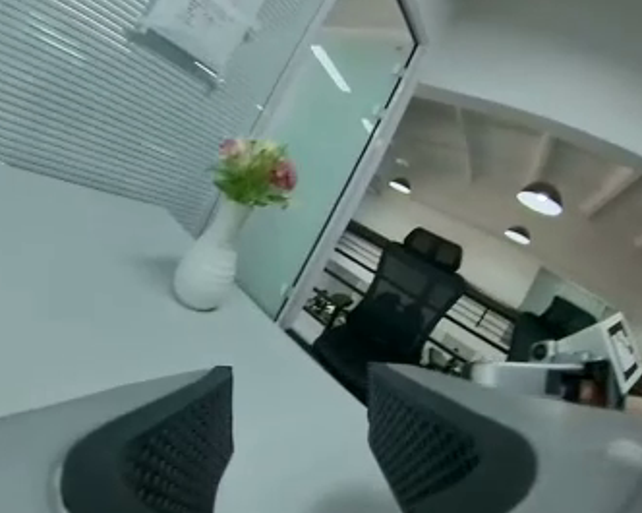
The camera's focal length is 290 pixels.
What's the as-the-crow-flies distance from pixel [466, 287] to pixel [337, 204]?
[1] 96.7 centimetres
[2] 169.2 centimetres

1

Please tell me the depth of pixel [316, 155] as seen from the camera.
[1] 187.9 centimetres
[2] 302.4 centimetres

1

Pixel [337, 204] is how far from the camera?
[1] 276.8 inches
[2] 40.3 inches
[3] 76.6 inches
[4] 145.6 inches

3

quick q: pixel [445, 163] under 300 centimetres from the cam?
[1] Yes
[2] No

2

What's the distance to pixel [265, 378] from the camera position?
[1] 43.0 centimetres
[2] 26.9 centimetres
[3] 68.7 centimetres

1

